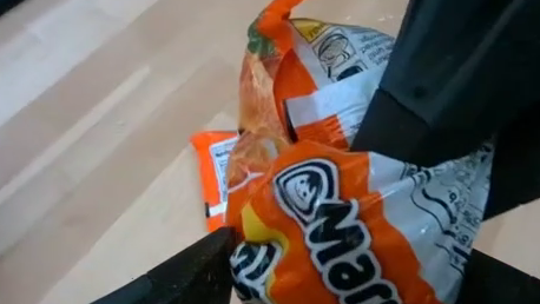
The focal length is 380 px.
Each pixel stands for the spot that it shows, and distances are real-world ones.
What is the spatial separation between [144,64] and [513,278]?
38.5 cm

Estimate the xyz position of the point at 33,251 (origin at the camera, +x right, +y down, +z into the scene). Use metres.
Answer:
(-0.189, 0.080, 0.307)

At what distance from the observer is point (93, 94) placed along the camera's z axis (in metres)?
0.375

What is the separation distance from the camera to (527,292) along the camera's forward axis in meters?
0.064

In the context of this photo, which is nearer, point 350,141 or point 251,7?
point 350,141

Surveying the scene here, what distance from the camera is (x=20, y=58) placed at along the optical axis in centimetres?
38.6

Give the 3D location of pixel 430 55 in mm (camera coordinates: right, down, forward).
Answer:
(33, -19, 77)

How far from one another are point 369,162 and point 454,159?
0.016m

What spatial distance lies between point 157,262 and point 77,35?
25.1 centimetres

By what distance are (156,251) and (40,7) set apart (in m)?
0.292

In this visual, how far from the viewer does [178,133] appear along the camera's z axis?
36.3 centimetres

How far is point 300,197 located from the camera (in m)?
0.076

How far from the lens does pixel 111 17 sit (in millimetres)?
417

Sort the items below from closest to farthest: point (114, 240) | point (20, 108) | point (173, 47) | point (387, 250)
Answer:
point (387, 250) < point (114, 240) < point (20, 108) < point (173, 47)

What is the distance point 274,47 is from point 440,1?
0.125 ft

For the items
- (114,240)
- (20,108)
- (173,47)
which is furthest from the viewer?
(173,47)

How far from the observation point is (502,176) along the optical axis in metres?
0.075

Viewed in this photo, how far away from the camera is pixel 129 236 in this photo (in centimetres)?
31.8

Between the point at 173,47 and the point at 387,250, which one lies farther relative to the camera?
the point at 173,47

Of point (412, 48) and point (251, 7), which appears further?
point (251, 7)

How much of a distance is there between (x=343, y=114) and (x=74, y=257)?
0.295 meters

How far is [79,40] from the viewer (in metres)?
0.401

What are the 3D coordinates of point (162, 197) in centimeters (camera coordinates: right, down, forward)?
(-9.3, 4.0, 33.5)
